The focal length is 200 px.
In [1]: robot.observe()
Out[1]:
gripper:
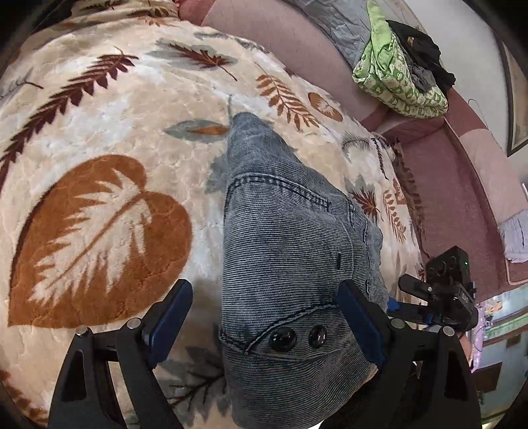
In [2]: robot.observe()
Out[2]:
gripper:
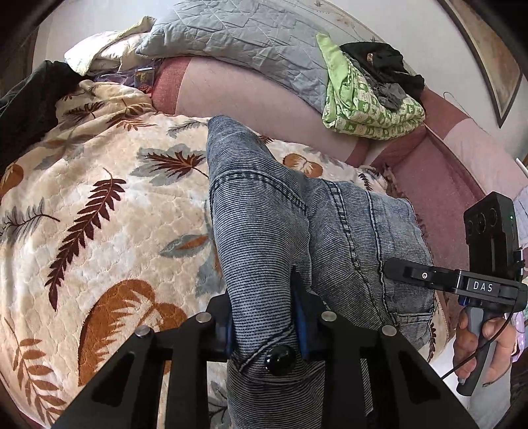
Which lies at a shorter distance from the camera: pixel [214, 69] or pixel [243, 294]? pixel [243, 294]
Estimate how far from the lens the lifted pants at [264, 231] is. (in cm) 10.5 cm
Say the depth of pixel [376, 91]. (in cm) 47.3 cm
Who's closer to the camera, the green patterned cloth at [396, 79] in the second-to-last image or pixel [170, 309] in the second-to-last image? pixel [170, 309] in the second-to-last image
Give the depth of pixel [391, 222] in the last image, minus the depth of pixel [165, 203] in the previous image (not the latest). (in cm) 3.4 cm
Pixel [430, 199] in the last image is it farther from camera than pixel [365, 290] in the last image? yes
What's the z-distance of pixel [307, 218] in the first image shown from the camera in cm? 13.2 cm
